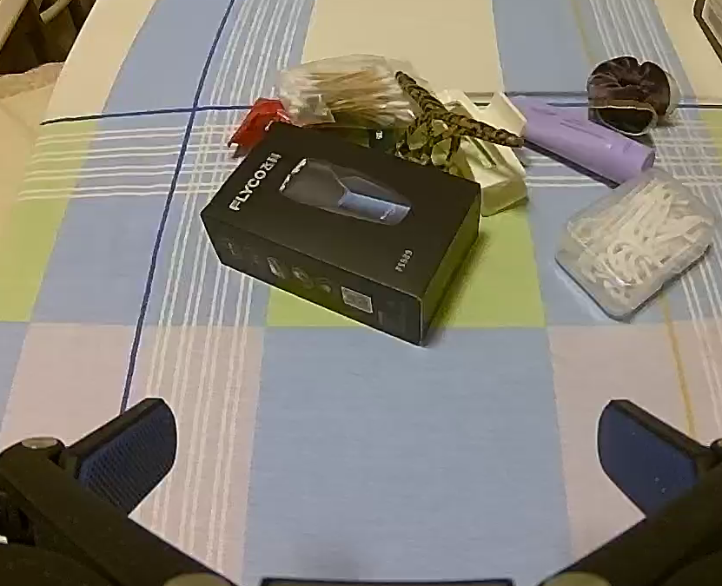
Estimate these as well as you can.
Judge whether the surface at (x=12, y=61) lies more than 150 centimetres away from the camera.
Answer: No.
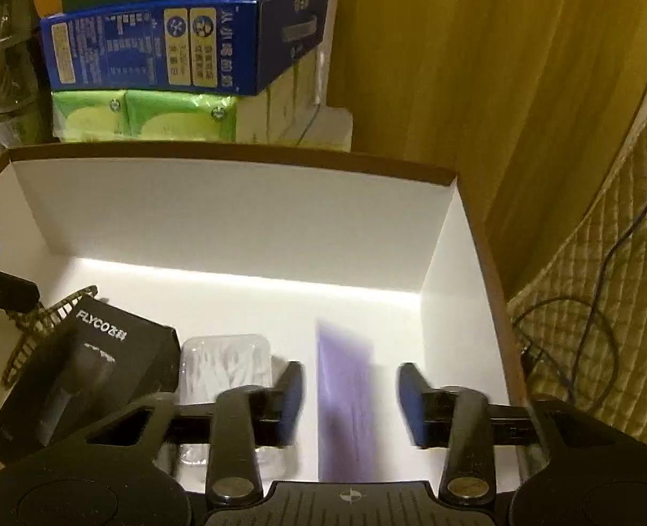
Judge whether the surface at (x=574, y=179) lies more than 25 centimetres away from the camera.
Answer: Yes.
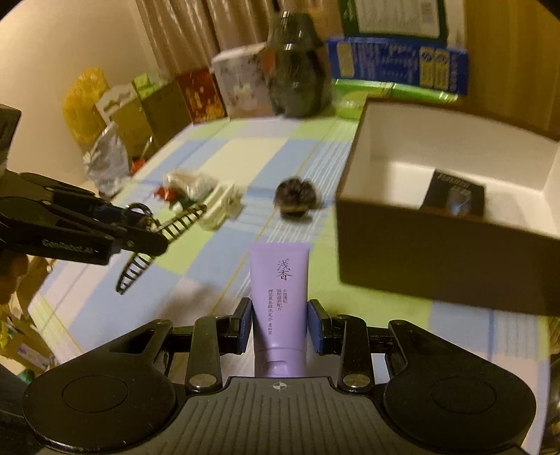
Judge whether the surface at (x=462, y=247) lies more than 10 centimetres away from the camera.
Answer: Yes.
